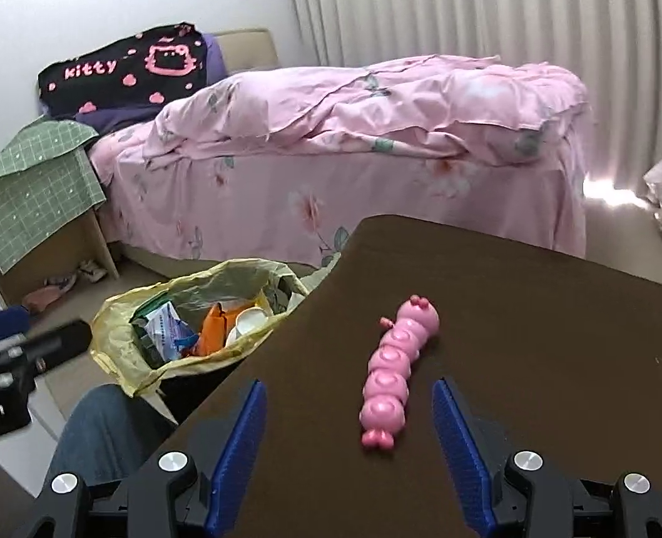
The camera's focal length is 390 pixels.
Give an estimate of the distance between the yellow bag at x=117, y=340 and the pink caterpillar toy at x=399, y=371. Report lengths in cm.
My estimate is 33.7 cm.
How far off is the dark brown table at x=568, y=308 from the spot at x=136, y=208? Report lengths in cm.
That's roughly 146.9 cm.
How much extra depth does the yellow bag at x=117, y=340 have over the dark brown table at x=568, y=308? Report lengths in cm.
Looks like 5.5 cm.
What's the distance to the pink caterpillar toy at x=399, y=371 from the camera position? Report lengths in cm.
Approximately 28.5 cm.
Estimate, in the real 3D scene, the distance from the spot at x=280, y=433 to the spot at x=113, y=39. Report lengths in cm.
Close to 228.0 cm.
